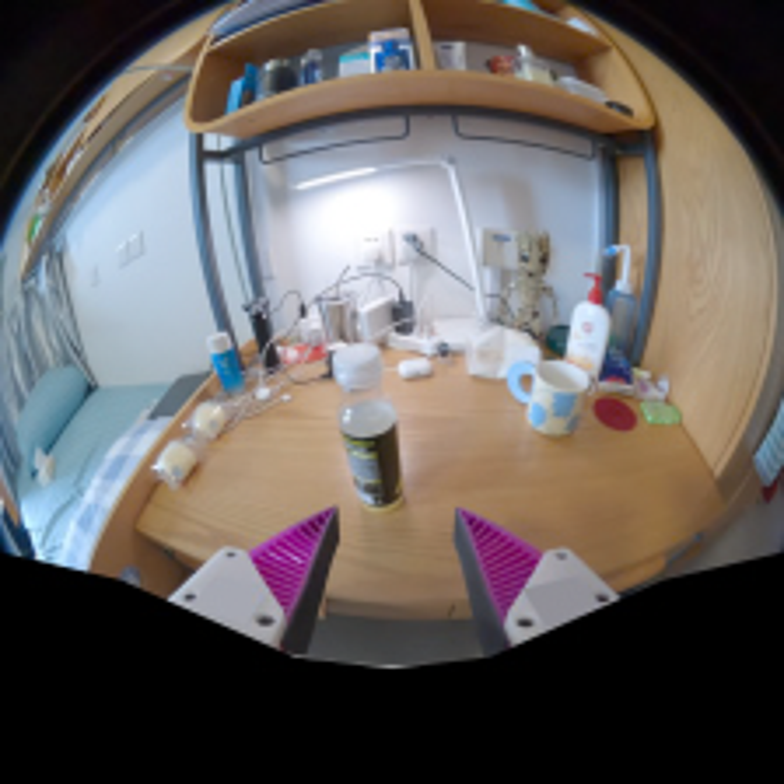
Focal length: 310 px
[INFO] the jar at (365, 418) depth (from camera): 9.5 inches
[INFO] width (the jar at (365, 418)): 1.8 inches
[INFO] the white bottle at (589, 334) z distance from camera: 17.9 inches
